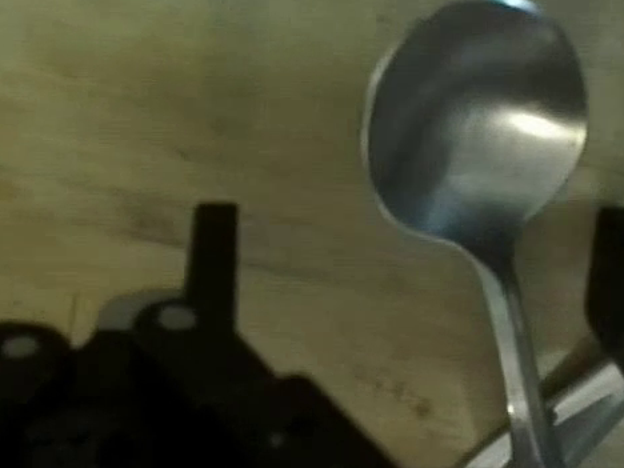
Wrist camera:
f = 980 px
When the spot at pixel 434,456 and the spot at pixel 620,206 are compared by distance to the camera, the closer is the spot at pixel 620,206.
Judging by eye, the spot at pixel 610,263 is one hundred sixty-three millimetres from the camera.
The spot at pixel 303,18 appears at a camera distance of one hundred forty-nine millimetres.
The camera sees the spot at pixel 474,211 at a depth of one hundred sixty-five millimetres.
The camera's distance to the spot at pixel 46,114 comes out to one hundred sixty-one millimetres.
The spot at pixel 442,148 is at a depth of one hundred fifty-nine millimetres.
The estimated distance from the spot at pixel 434,456 to the spot at pixel 474,211 is seventy millimetres.
